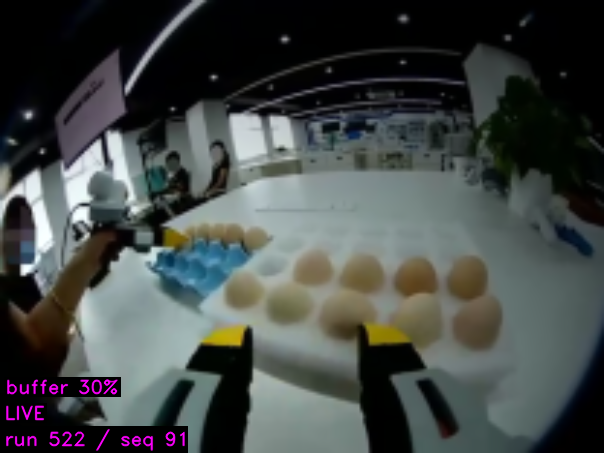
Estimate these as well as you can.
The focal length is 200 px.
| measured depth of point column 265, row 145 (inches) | 230.6 |
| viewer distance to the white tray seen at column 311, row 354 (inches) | 4.8 |
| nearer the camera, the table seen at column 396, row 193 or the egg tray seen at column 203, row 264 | egg tray |
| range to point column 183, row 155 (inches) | 163.1 |
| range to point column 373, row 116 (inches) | 220.0 |
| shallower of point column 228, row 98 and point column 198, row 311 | point column 198, row 311 |
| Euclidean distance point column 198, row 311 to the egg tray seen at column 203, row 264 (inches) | 3.0 |
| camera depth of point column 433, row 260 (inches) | 7.4 |
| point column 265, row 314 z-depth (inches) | 6.3 |
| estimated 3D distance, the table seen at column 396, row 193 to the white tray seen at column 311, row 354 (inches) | 20.8 |
